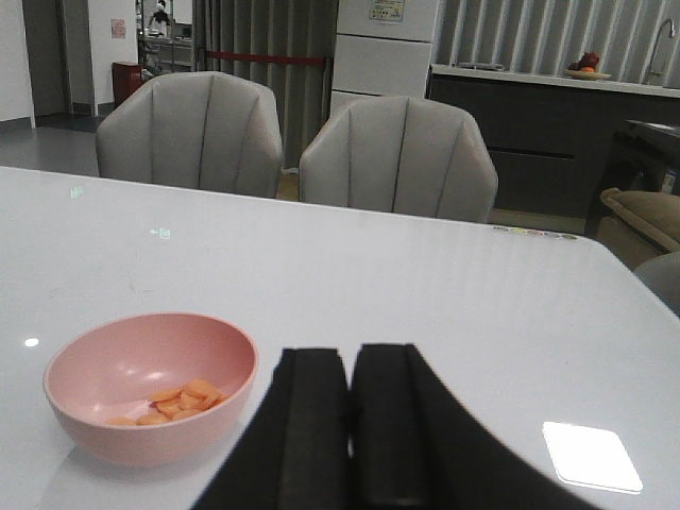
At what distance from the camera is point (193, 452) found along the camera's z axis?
12.75 inches

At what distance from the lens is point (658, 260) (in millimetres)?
733

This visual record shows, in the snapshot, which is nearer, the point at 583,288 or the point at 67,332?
the point at 67,332

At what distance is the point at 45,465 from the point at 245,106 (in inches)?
45.53

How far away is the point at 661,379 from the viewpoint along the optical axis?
0.496m

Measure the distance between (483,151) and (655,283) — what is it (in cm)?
59.7

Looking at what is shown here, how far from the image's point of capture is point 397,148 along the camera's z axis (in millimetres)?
1348

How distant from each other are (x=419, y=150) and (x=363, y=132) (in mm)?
147

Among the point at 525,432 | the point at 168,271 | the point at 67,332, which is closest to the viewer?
the point at 525,432

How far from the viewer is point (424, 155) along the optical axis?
1.317m

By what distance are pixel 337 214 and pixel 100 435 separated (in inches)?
24.38

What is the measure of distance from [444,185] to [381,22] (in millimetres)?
2086

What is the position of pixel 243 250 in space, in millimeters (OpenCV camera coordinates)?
(-126, 11, 701)

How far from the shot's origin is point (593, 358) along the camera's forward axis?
1.709 ft

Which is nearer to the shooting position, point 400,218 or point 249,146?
point 400,218

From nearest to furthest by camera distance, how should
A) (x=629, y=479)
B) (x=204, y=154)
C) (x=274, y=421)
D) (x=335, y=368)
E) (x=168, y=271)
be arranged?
(x=274, y=421)
(x=335, y=368)
(x=629, y=479)
(x=168, y=271)
(x=204, y=154)

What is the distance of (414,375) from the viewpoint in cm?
10.5

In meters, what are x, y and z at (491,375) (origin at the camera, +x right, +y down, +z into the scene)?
(0.140, 0.121, 0.477)

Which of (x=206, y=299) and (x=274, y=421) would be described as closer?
(x=274, y=421)

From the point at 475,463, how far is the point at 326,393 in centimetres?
3.3

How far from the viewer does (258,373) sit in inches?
17.55

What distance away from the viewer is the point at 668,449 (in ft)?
1.323

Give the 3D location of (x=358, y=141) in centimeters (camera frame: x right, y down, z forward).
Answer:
(5.4, -25.6, 133.0)
